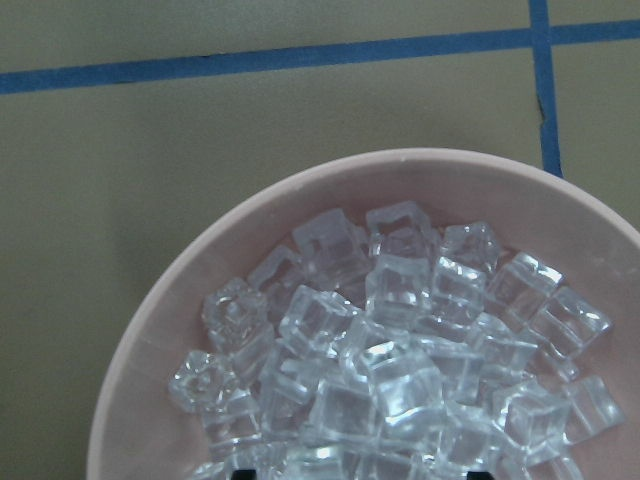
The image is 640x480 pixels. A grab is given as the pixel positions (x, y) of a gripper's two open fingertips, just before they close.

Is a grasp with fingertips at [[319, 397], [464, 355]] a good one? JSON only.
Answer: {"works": true}

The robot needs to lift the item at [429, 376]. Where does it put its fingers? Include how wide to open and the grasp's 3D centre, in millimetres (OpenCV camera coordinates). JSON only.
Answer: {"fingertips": [[350, 422], [435, 323]], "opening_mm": 48, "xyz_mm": [27, 50, 172]}

